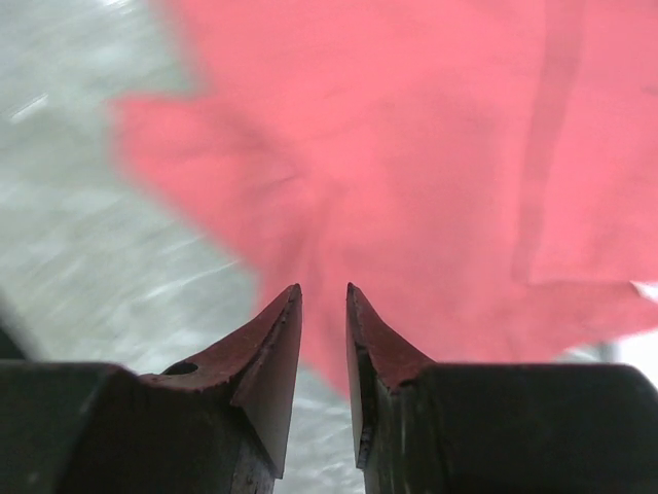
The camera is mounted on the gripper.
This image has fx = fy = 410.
So how far away from us is the spot at 481,147 in this picture? Use a full sentence.
=> From the lens, the spot at 481,147 is about 23.6 centimeters away.
Find the distance between the spot at 366,279 and the camera. Use a full sentence.
=> From the lens, the spot at 366,279 is about 26.4 centimeters away.
In three-dimensional space, how far apart are the spot at 114,53 and the spot at 366,279? Use a full sentence.
=> The segment joining the spot at 114,53 and the spot at 366,279 has a length of 18.4 centimeters.
